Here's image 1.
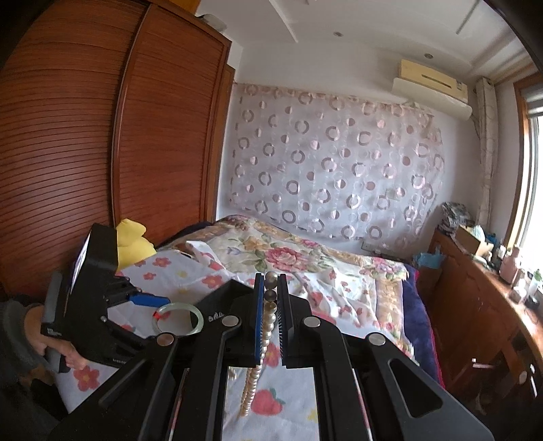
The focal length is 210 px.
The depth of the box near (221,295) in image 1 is four hundred six millimetres.
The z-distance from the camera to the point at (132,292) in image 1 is two hundred nineteen millimetres.
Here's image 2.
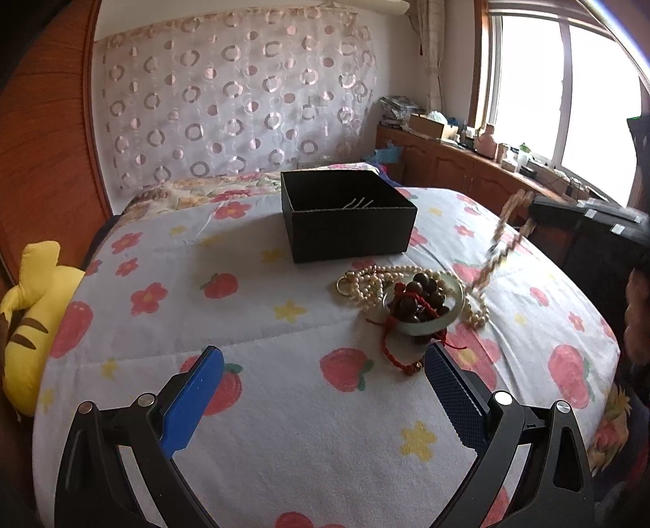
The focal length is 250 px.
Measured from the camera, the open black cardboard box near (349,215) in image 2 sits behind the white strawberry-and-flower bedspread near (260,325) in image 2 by thirty-six millimetres.
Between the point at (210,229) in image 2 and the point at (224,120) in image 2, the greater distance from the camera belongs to the point at (224,120) in image 2.
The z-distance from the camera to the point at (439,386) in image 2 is ninety-one millimetres.
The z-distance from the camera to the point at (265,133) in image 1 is two thousand one hundred five millimetres.
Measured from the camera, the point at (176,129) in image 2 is one thousand four hundred forty-three millimetres away.
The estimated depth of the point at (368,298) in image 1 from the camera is nine hundred three millimetres.
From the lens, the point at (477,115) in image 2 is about one thousand three hundred ninety-six millimetres away.
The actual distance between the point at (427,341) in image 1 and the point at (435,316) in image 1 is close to nine hundred ten millimetres.
